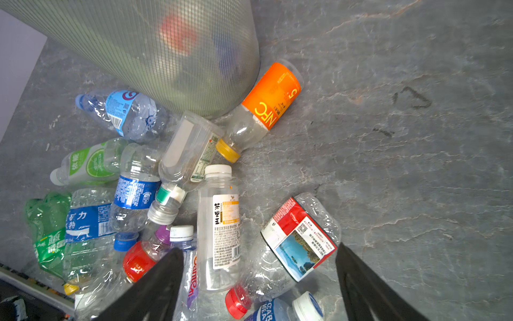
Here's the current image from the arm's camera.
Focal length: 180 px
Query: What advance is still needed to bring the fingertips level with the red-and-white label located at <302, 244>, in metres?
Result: 0.090 metres
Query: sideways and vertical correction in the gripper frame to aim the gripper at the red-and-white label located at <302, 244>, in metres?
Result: 0.055 metres to the right / 0.105 metres down
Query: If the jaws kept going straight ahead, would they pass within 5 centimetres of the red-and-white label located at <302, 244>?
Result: no
